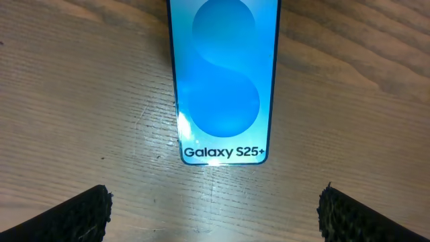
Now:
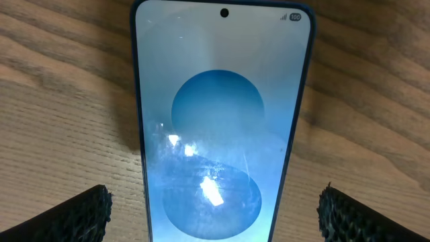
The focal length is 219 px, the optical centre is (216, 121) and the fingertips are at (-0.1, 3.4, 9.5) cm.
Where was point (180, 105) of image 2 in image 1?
[197, 22]
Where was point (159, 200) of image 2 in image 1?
[185, 98]
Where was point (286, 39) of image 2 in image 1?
out of view
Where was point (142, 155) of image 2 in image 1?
[173, 65]
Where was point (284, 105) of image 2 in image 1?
[268, 20]
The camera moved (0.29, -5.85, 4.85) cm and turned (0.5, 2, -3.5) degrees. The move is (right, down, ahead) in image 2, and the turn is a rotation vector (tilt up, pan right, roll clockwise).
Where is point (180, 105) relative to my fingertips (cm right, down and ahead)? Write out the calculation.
Match in image 1: (197, 22)
Lens distortion: small
Corrected for the turn = (197, 22) rotated by (-0.5, -2, 3.5) degrees = (195, 23)
Disparity in y = 23 - 105 = -82 px
Pixels from centre = 23 - 121 = -98 px
Depth = (focal length × move down - pixels from centre × move ahead) / disparity = (219 × (-5.85) - (-98) × 4.85) / (-82) = (-1281.15 - (-475.3)) / (-82) = -805.85 / (-82) = 9.8 cm
Right of the camera = (x - centre x) × depth / focal length = (180 - 216) × 9.8 / 219 = -1.6 cm
Down from the camera = (y - centre y) × depth / focal length = (105 - 121) × 9.8 / 219 = -0.7 cm
Offset = (right, down, depth) - fingertips = (-1.6, -0.7, 9.8) - (-0.1, 3.4, 9.5) = (-1.5, -4.1, 0.3) cm
If I closed now, would that point be between the fingertips? no
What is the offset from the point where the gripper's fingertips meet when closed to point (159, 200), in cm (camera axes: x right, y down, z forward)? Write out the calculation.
Match in image 1: (185, 98)
Lens distortion: small
Corrected for the turn = (185, 98) rotated by (-0.5, -2, 3.5) degrees = (179, 98)
Disparity in y = 98 - 200 = -102 px
Pixels from centre = 98 - 121 = -23 px
Depth = (focal length × move down - pixels from centre × move ahead) / disparity = (219 × (-5.85) - (-23) × 4.85) / (-102) = (-1281.15 - (-111.55)) / (-102) = -1169.6 / (-102) = 11.5 cm
Right of the camera = (x - centre x) × depth / focal length = (159 - 216) × 11.5 / 219 = -3.0 cm
Down from the camera = (y - centre y) × depth / focal length = (200 - 121) × 11.5 / 219 = 4.1 cm
Offset = (right, down, depth) - fingertips = (-3.0, 4.1, 11.5) - (-0.1, 3.4, 9.5) = (-2.9, 0.7, 2.0) cm
If I closed now, would that point be between the fingertips? maybe
